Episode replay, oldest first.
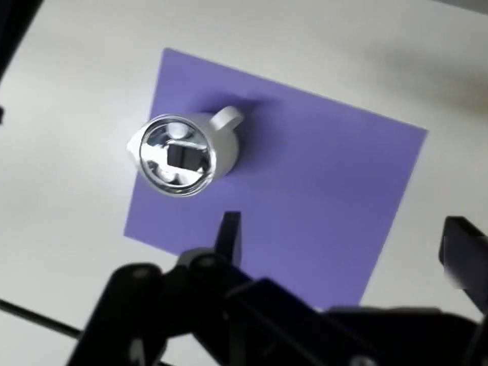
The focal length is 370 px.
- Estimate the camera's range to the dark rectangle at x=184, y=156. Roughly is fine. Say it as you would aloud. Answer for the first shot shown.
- Thirty-nine centimetres.
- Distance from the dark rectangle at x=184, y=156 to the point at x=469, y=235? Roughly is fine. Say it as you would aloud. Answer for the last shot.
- Twenty-nine centimetres.
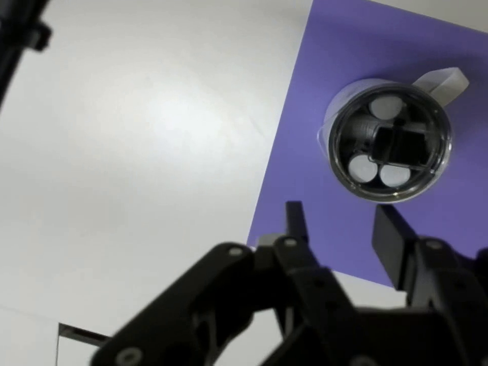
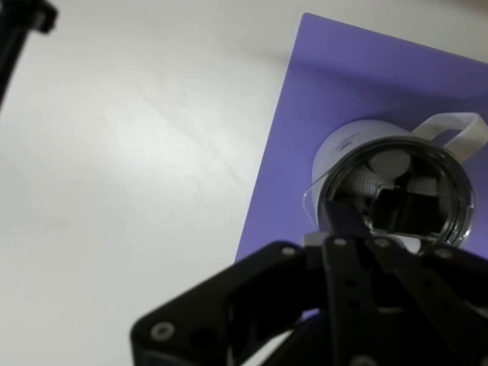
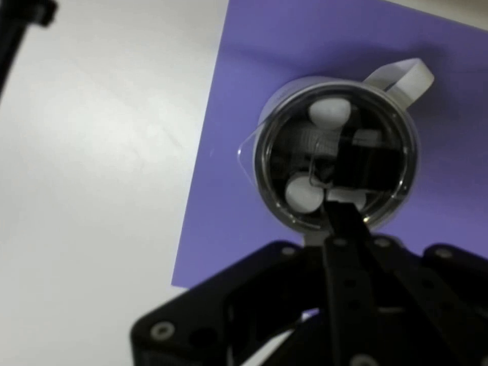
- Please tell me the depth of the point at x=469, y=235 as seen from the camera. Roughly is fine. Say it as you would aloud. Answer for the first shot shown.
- Thirteen centimetres.
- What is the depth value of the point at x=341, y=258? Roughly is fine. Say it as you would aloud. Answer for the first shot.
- Forty-seven centimetres.
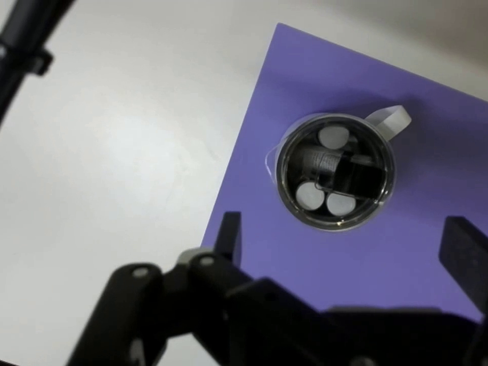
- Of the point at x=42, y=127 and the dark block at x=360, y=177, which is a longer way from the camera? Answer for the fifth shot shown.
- The point at x=42, y=127.
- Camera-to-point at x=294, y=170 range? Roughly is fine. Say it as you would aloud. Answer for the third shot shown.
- Thirty-one centimetres.
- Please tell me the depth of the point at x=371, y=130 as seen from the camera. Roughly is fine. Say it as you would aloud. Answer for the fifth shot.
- Twenty-six centimetres.
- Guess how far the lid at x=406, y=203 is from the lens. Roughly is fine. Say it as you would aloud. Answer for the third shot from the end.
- Twenty centimetres.
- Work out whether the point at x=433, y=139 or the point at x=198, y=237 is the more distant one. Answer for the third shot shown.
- The point at x=198, y=237.
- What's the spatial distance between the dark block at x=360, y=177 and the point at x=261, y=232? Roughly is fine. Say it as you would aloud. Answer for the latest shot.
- Fifteen centimetres.
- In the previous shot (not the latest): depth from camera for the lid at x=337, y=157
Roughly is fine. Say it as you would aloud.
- Nineteen centimetres.
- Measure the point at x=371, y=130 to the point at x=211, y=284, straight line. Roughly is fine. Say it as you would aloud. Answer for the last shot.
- Nineteen centimetres.
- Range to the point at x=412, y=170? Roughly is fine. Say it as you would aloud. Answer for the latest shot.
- Thirty-five centimetres.
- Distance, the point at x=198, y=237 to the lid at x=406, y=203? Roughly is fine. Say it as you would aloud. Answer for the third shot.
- Nineteen centimetres.
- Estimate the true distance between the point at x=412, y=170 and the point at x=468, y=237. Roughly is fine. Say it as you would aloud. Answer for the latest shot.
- Twenty-four centimetres.
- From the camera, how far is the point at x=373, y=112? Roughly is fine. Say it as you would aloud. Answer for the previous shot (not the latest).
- Nineteen centimetres.
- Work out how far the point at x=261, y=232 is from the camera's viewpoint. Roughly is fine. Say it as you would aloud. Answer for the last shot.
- Thirty-eight centimetres.
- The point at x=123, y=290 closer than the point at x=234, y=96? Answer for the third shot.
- No.
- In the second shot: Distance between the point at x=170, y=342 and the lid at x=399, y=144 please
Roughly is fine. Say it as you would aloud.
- Twenty-two centimetres.
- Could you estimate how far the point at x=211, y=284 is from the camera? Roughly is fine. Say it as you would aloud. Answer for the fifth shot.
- Eleven centimetres.
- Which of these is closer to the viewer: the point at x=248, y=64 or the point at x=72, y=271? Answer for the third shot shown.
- The point at x=248, y=64.
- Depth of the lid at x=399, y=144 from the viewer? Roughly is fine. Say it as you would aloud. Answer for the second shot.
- Twenty-six centimetres.
